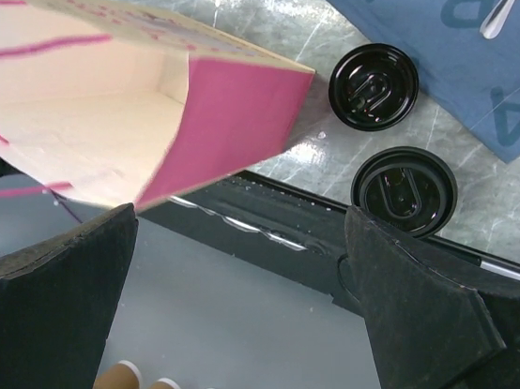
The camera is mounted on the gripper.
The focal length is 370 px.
What's the straight-line gap from fingertip to the lid at x=373, y=89, in millimetres? Leave out the unit.
294
In which lateral direction, left or right, does the cloth at x=420, y=0 sit relative to the gripper?
right
Checking: how far is the cloth at x=420, y=0 from my camera right now, in millimetres? Leave out the unit.
372
